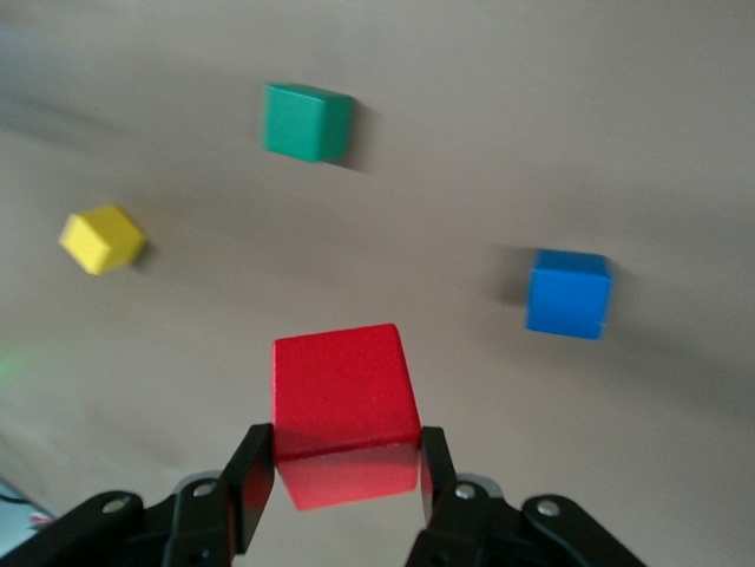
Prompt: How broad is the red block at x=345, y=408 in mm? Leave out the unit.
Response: 48

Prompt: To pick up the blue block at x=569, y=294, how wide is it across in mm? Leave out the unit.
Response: 52

